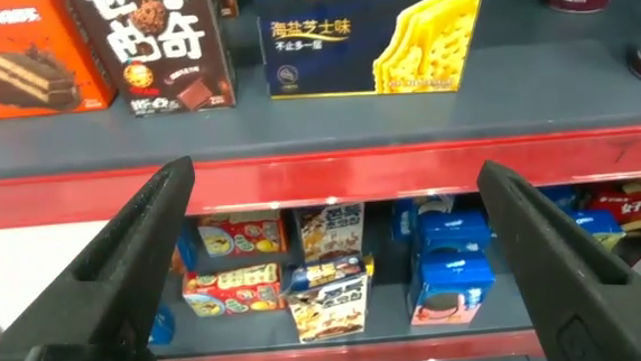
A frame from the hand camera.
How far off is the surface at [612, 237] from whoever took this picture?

21.7 in

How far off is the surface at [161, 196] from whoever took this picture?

3.9 in

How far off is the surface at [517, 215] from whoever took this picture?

4.0 in

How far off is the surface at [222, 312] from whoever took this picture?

22.8 in

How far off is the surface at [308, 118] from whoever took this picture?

11.8 in

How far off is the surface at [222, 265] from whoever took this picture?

25.0 in

